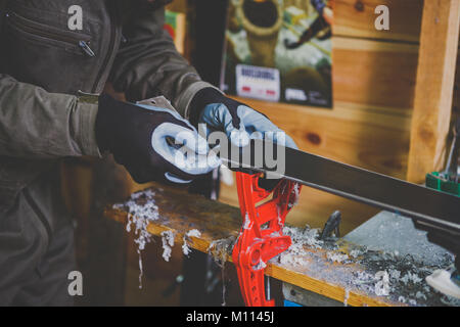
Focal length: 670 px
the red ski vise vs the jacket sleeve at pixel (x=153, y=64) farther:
the jacket sleeve
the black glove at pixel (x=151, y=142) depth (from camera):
0.918 m
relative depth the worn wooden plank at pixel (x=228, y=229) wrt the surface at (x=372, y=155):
-0.254 m
